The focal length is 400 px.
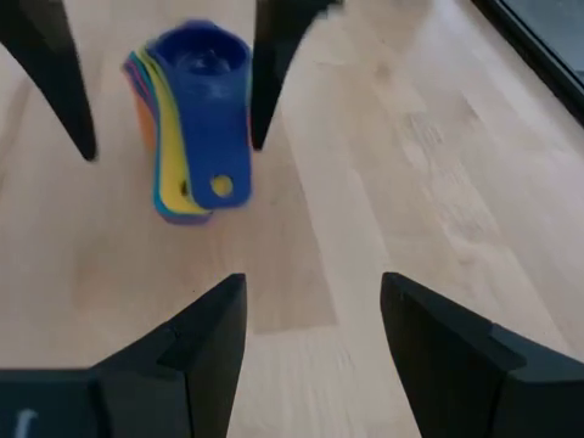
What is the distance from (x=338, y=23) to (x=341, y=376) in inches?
14.13

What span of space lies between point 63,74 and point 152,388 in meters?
0.157

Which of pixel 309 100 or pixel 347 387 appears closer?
pixel 347 387

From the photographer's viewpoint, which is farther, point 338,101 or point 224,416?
point 338,101

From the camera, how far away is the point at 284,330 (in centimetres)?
21.1

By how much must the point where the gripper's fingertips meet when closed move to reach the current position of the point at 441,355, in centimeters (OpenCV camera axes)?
(2.3, 0.7, -3.4)

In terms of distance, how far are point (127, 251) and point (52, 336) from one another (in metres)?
0.056

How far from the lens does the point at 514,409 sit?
0.056m

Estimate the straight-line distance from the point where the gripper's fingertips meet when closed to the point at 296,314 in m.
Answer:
0.113

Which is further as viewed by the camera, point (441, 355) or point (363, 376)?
point (363, 376)

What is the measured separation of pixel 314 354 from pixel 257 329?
0.033 meters

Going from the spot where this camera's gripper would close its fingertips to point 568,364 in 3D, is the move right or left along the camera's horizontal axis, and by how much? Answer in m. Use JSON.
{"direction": "right", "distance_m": 0.037}

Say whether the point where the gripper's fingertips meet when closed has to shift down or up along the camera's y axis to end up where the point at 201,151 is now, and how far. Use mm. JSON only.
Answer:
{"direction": "up", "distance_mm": 52}

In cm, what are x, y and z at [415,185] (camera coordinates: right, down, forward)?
(9.2, -2.5, 29.7)

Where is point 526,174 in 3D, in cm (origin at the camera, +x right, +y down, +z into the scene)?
(19.3, -3.7, 33.2)

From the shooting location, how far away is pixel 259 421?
0.182 m

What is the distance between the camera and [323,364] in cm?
20.5

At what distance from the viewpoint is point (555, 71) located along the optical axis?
1.375ft

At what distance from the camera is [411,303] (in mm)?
87

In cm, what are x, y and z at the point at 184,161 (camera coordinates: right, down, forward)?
(-5.2, -2.8, 18.8)

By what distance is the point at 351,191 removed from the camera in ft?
0.918

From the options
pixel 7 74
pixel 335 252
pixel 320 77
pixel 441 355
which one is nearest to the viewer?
pixel 441 355

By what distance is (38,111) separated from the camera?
0.861 feet

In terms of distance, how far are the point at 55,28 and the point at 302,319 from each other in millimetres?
178

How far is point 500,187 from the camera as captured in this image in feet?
1.034

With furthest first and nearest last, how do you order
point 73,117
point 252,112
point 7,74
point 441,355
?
1. point 7,74
2. point 252,112
3. point 73,117
4. point 441,355

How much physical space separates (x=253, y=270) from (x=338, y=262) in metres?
0.053
